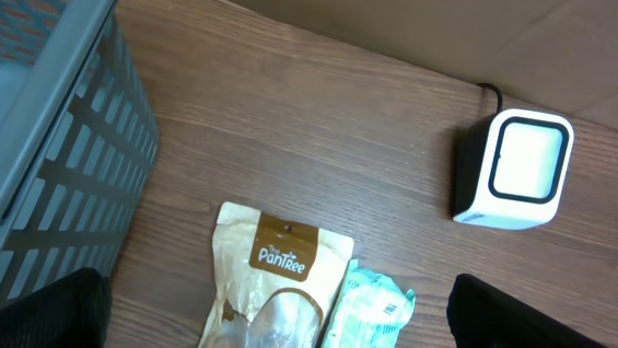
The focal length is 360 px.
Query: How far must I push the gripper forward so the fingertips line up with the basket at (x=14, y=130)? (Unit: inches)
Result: Looks like 2.1 in.
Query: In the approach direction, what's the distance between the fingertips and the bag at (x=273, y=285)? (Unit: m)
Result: 0.199 m from the fingertips.
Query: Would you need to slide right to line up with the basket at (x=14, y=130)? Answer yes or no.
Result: no
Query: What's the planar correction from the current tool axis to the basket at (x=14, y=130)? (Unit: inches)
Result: Go 3.8 in left and 1.0 in up.
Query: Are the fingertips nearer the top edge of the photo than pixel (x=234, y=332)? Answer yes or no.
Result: Yes.
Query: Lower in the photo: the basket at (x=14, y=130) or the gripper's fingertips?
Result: In the photo, the gripper's fingertips appear lower than the basket at (x=14, y=130).
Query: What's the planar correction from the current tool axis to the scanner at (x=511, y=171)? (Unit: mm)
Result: You'd move 240 mm right and 93 mm down.
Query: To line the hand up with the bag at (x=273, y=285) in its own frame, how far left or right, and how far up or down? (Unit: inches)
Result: Move 0.1 in left and 7.8 in down.
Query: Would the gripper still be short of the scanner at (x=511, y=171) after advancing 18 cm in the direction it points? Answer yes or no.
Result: yes
